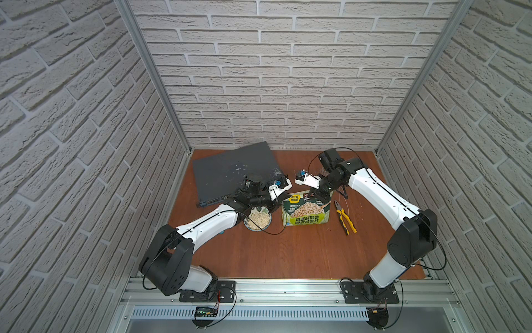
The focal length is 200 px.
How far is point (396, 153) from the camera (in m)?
1.109
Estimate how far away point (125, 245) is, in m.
0.755
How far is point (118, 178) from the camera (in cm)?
70.8
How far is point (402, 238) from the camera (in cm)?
45.5
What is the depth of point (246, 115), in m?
1.084
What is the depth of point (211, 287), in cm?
65.6
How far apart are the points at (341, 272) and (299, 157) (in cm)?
63.9
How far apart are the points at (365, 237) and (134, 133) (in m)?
1.065
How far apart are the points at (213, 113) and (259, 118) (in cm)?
24.5
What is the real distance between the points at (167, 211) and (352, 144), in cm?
111.9
